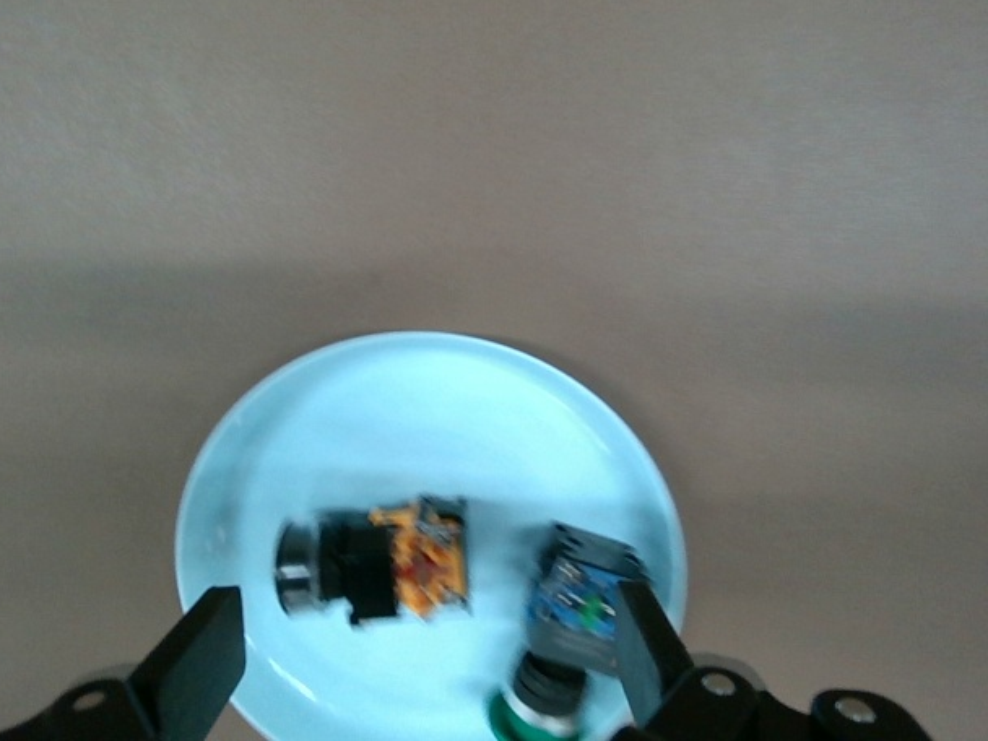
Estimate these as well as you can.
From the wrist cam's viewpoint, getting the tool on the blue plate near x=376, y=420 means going up.
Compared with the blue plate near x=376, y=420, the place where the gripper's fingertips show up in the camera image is lower.
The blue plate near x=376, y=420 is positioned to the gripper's left.
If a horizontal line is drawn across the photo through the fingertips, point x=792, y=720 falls below it.
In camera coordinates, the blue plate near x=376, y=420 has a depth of 0.23 m.
